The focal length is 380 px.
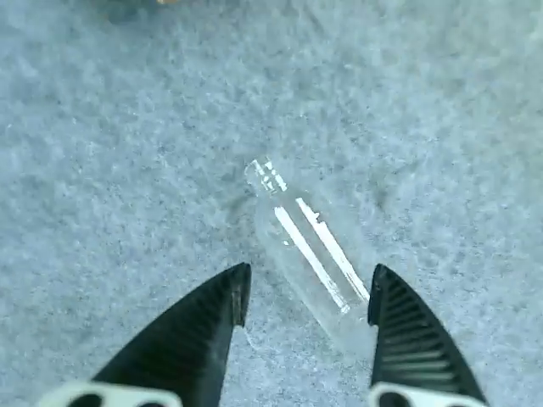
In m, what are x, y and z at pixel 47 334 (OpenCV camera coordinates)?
(-0.127, 0.070, 0.207)

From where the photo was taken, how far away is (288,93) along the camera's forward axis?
177 millimetres

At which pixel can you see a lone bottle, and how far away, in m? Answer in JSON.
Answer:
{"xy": [309, 247], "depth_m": 0.208}

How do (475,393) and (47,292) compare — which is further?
(47,292)

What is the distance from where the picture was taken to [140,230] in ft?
0.632

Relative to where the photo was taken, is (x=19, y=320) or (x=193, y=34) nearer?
(x=193, y=34)

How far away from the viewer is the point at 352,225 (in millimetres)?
206

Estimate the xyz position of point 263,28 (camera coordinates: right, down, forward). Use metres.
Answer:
(-0.008, -0.076, 0.166)

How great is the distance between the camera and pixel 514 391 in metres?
0.270

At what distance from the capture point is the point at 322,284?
0.715 ft

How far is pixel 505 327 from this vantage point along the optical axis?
0.247m

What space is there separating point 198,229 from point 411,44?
135mm

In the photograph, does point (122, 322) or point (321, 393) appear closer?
point (122, 322)

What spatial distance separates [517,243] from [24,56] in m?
0.267

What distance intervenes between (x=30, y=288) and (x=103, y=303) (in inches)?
1.45

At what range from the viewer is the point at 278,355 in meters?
0.234

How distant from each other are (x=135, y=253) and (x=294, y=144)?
0.099 m

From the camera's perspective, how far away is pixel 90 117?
17.0 centimetres
